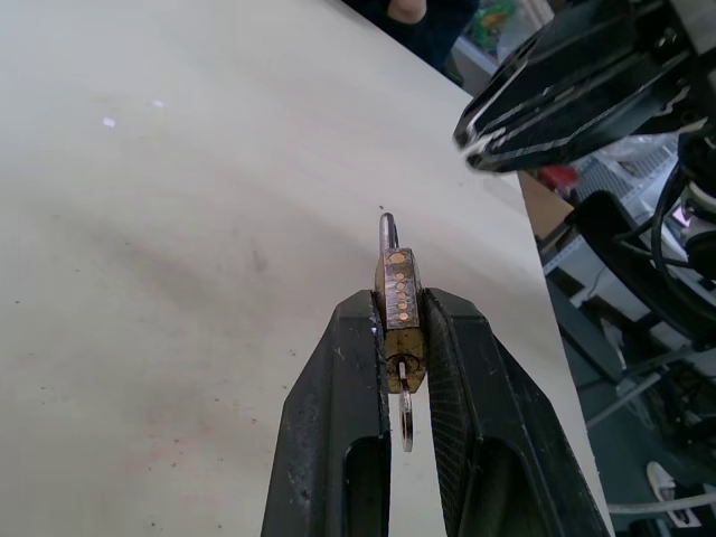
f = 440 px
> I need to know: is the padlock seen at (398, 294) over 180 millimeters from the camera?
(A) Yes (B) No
B
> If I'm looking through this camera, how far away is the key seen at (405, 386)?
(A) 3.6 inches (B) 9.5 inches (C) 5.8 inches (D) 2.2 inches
A
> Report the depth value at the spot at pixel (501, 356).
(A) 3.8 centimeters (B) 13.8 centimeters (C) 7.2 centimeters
C
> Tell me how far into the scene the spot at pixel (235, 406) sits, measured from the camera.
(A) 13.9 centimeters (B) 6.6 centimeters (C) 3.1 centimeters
A
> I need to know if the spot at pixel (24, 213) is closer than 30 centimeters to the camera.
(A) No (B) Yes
B
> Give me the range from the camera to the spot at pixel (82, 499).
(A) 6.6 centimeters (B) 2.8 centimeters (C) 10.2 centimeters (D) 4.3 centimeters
C
